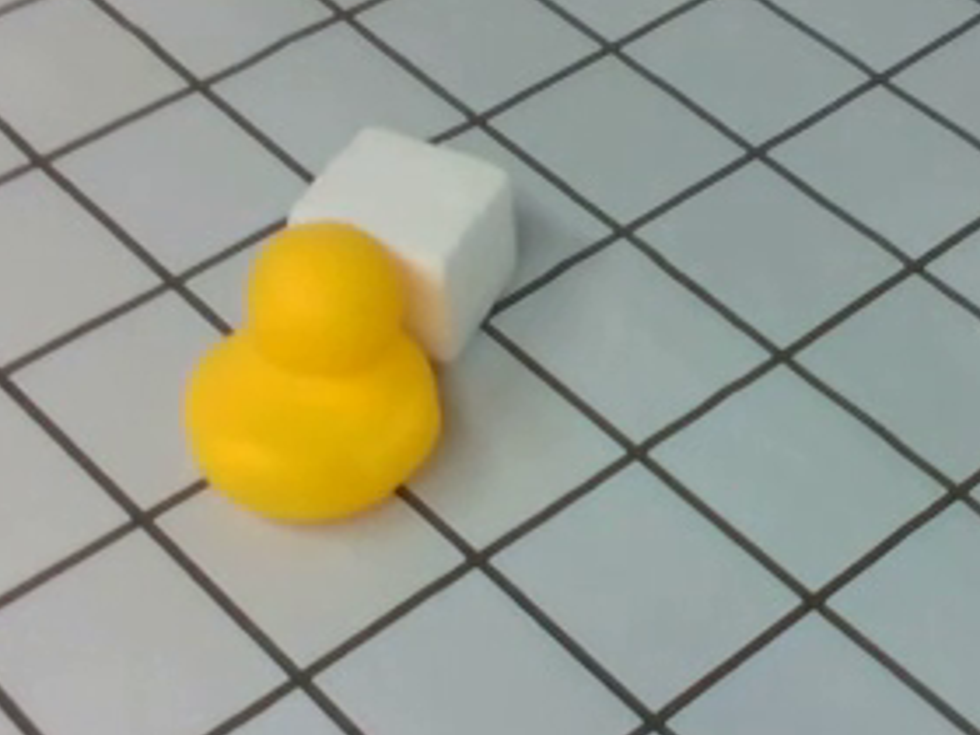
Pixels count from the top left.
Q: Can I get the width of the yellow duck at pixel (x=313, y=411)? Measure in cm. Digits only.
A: 4.0
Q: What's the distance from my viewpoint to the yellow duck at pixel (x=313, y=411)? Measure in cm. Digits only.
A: 38.5
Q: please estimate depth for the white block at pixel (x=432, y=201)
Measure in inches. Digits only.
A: 16.4
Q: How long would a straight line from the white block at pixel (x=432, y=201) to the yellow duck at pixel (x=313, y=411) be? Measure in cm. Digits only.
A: 5.5
